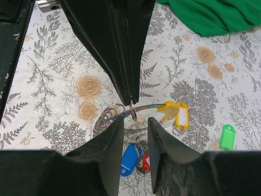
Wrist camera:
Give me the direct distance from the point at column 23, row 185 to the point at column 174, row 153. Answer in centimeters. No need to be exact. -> 6 cm.
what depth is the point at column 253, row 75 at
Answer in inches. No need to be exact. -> 14 in.
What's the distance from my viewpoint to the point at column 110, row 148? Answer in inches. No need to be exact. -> 3 in.
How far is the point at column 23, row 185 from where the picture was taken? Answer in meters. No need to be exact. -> 0.03 m.
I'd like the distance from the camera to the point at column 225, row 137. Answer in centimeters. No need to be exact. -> 29 cm.
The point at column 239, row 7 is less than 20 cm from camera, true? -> No.
